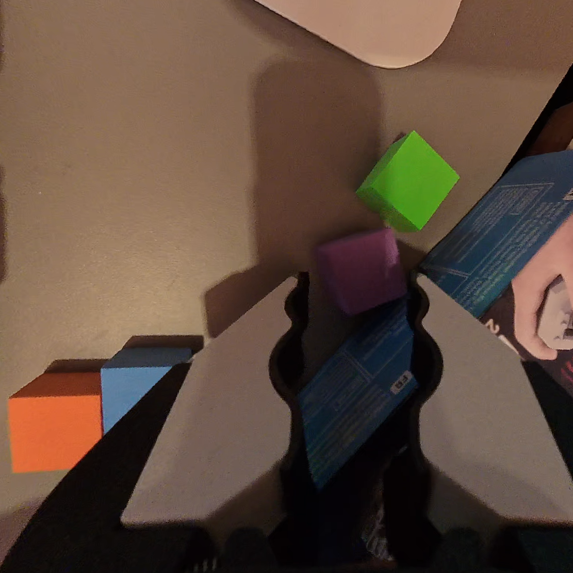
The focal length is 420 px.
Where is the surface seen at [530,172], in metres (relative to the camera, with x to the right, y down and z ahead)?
(0.101, -0.047, 0.160)

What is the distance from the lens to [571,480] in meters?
0.058

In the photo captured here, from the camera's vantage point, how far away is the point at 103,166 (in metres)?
0.163

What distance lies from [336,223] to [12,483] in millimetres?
158

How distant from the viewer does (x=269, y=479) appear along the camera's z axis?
0.220ft

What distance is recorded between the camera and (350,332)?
178mm

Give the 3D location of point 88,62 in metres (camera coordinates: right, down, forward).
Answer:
(-0.062, -0.073, 0.159)

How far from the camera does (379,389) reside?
134 millimetres

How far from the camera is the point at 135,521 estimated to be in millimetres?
64

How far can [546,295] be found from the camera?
123 millimetres

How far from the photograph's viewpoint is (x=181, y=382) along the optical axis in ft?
0.296

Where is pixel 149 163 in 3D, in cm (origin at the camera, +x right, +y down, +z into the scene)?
(-4.6, -4.3, 16.4)

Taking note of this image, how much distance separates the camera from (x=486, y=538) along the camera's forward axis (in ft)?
0.187
